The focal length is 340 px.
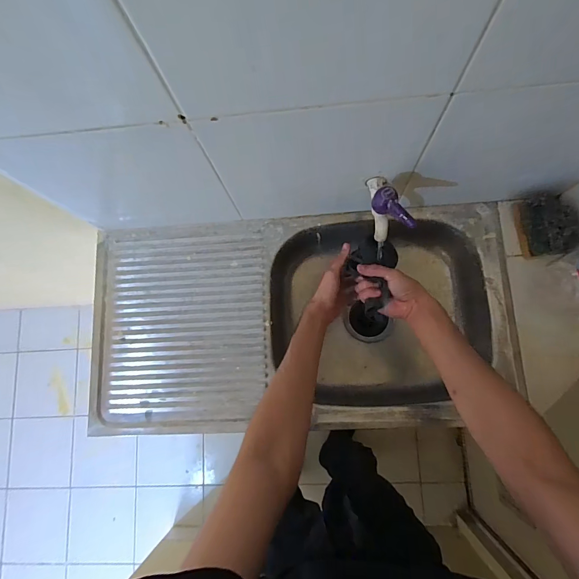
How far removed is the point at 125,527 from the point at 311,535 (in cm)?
131.7

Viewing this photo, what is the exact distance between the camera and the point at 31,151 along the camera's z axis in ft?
1.639

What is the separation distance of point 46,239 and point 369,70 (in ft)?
4.573

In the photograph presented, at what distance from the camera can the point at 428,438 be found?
1.379 metres

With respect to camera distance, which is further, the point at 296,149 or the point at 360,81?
the point at 296,149

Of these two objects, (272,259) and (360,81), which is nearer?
(360,81)

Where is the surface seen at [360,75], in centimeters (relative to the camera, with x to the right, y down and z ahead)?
(10.6, -31.9, 51.3)

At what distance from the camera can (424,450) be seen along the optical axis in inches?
54.28

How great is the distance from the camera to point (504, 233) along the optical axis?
63.4 centimetres

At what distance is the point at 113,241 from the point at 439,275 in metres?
0.696

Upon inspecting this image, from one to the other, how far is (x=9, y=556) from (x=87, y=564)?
0.401 metres

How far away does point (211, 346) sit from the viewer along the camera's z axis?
0.660m

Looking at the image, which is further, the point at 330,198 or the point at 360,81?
the point at 330,198

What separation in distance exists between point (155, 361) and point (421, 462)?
120.9 cm

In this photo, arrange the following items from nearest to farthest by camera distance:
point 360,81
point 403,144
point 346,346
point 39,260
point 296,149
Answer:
point 360,81 → point 403,144 → point 296,149 → point 346,346 → point 39,260

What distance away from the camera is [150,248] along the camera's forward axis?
2.320 ft

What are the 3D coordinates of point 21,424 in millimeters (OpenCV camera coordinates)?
(-1261, 639, 1603)

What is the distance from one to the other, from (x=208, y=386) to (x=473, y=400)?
0.448 metres

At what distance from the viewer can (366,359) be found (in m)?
0.737

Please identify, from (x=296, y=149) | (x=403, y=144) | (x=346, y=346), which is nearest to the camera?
(x=403, y=144)

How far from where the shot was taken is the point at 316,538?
55.7cm

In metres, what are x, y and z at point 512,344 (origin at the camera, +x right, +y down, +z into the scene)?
(0.397, 0.098, 0.601)

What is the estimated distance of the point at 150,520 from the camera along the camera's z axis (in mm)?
1492
